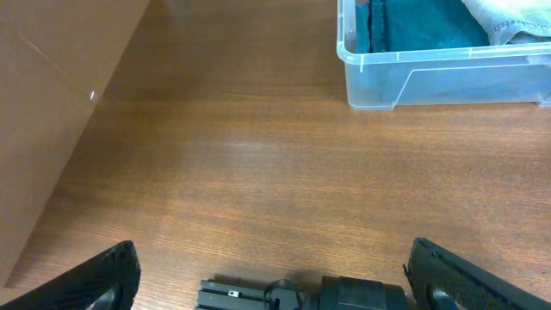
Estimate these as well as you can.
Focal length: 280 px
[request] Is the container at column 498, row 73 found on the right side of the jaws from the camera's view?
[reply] yep
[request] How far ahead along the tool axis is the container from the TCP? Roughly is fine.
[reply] 30 centimetres
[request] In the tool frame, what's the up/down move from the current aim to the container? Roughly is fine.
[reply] up by 1 centimetre
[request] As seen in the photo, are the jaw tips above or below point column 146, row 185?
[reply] below
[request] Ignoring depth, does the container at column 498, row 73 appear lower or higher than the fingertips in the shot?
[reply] higher
